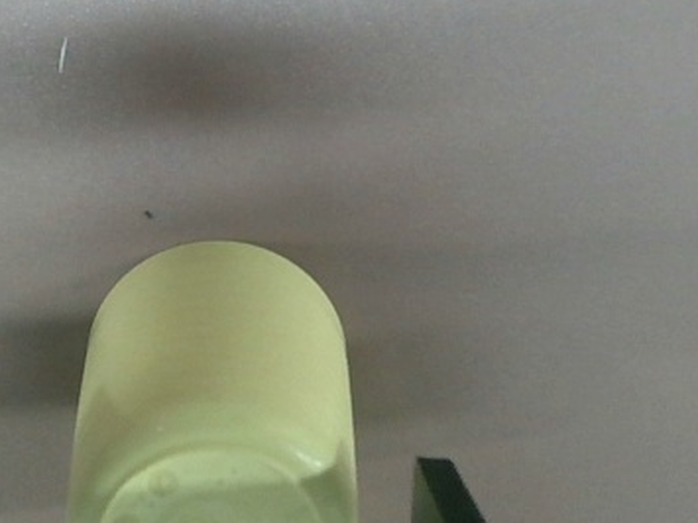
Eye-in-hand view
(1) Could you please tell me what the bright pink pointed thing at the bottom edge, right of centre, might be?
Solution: It's dark, nearly black, not pink.
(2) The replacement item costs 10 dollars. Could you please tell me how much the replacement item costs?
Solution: The replacement item costs 10 dollars.
(3) Which is closer: the yellow cup at [213, 451], the spot at [166, 238]?
Solution: the yellow cup at [213, 451]
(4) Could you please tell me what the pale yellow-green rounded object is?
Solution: An upside-down cup
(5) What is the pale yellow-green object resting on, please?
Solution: A plain greyish surface
